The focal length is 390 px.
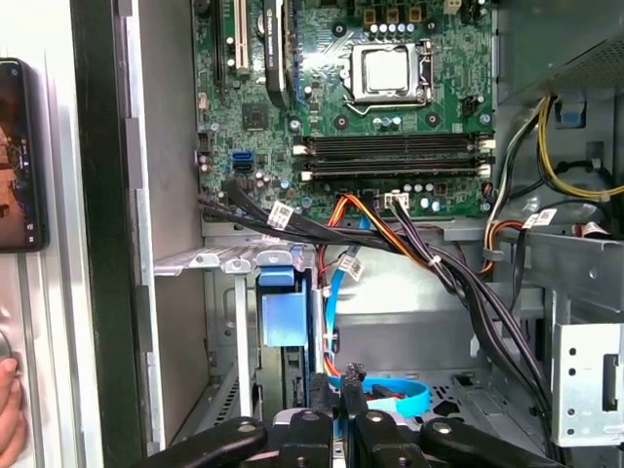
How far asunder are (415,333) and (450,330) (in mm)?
32

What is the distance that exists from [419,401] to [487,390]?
7.61 inches

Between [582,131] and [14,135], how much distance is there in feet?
1.602

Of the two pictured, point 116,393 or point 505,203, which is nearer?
point 116,393

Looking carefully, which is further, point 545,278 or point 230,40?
point 230,40

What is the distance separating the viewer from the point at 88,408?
14.23 inches

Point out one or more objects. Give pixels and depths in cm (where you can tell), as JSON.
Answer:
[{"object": "phone", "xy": [20, 155], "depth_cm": 33.1}, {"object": "looping blue data cable", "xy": [394, 396]}]

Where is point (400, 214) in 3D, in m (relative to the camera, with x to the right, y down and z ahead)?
(0.065, -0.018, 0.284)

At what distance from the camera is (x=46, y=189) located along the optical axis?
34.2 cm

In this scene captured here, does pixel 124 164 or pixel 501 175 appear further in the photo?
pixel 501 175

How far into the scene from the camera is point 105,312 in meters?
0.173

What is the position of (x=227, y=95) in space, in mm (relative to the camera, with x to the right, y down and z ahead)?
(-70, -119, 318)

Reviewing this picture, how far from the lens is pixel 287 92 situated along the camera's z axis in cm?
27.4

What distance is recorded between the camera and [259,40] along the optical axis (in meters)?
0.312

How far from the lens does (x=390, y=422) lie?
10.7 cm

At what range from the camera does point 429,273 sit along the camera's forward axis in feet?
1.133

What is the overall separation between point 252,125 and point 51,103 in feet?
0.600

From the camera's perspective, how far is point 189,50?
31.4 centimetres
